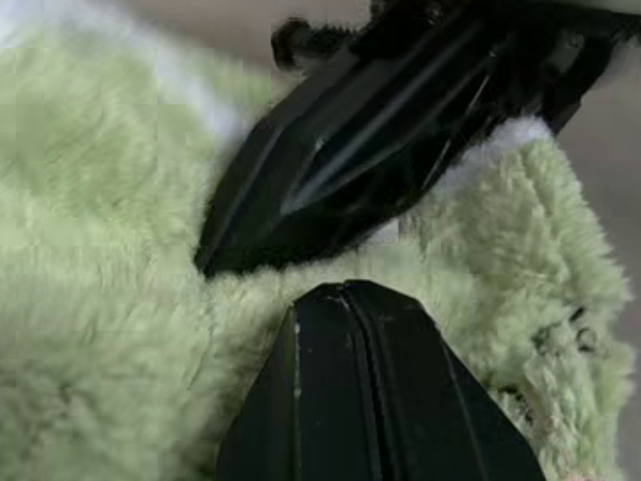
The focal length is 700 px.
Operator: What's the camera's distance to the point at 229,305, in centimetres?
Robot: 9.9 cm
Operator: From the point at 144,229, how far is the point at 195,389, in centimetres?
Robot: 3.0 cm
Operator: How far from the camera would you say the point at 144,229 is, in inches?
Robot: 4.1 in
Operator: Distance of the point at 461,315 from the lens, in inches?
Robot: 4.7 in
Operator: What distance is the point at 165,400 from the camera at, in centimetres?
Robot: 8.0 cm
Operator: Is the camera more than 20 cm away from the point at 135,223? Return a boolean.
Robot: false
